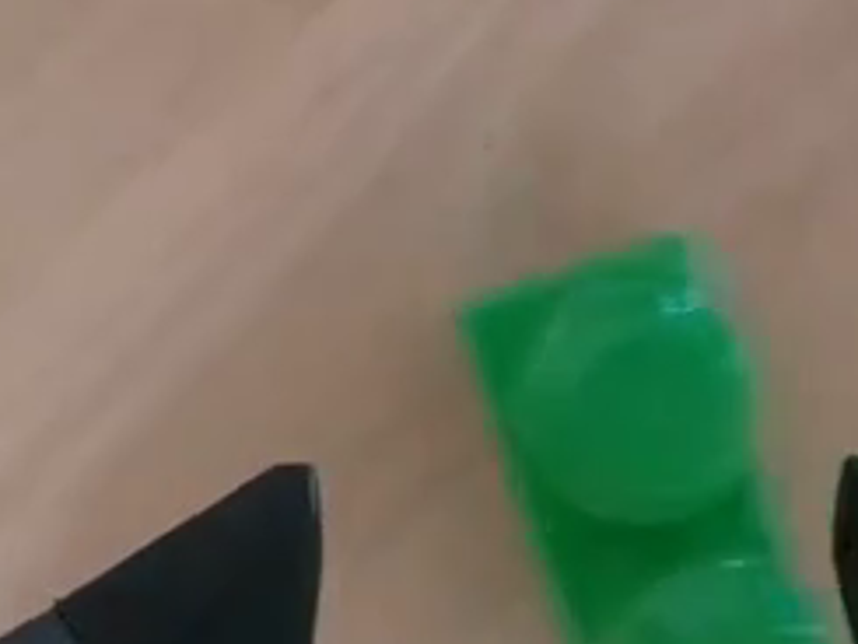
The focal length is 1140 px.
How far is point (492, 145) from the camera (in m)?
0.154
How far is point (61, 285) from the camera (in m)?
0.149
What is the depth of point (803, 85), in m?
0.158
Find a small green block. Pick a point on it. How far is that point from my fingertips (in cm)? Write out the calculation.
Where the fingertips would meet: at (577, 531), depth ≈ 11.0 cm
Small green block: at (656, 526), depth ≈ 13.0 cm
Ahead = object depth - fingertip depth = 13.0 - 11.0 = 2.0 cm
Right of the fingertips ≈ 1.1 cm
Down from the fingertips ≈ 0.3 cm
Distance = sqrt(ahead^2 + right^2 + down^2) = sqrt(2.0^2 + 1.1^2 + 0.3^2) = 2.3 cm
